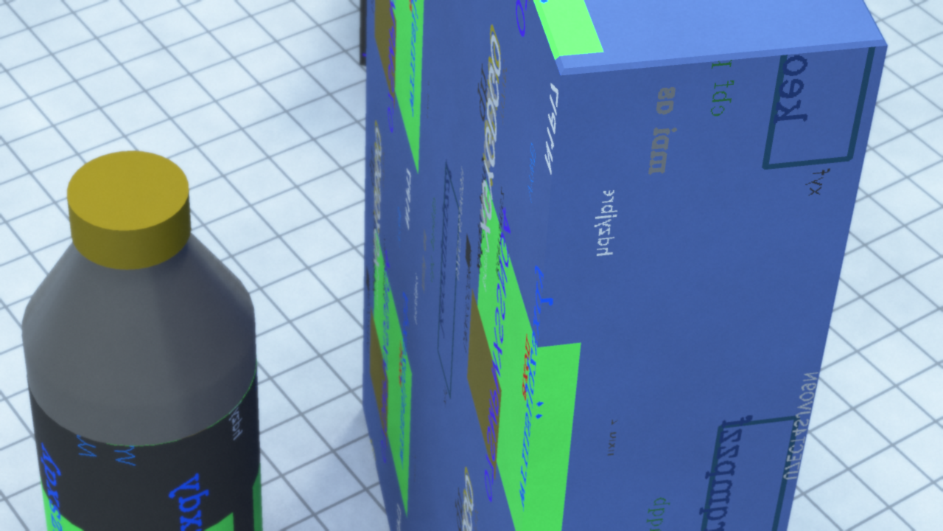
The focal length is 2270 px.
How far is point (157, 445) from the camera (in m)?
0.58
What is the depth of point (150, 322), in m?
0.56
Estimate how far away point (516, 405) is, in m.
0.45
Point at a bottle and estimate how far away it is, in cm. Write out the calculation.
Location: (142, 363)
Opposite edges: (23, 346), (256, 338)
Size in the image = √((256 − 23)² + (346 − 338)²) = 233 px
Physical size ≈ 5.9 cm
Distance from the camera = focal length × physical size ÷ size in the image = 2270 × 5.9 ÷ 233 = 57.5 cm
